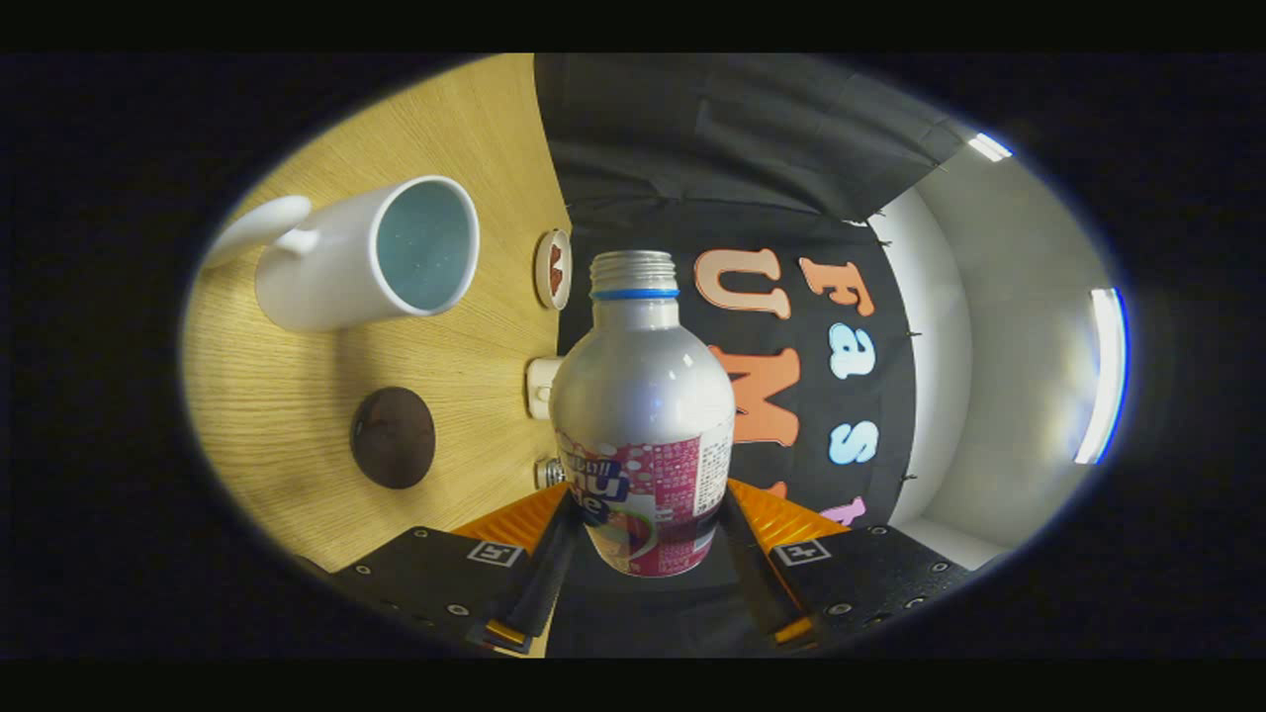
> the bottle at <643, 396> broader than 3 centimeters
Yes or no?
yes
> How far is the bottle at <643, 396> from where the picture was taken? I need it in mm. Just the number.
91
